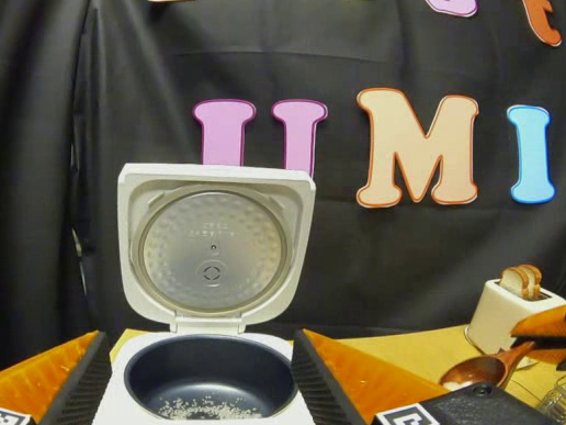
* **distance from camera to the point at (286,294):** 428 mm.
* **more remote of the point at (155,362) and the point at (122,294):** The point at (122,294).
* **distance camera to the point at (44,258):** 610 mm.
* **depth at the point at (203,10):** 767 mm.
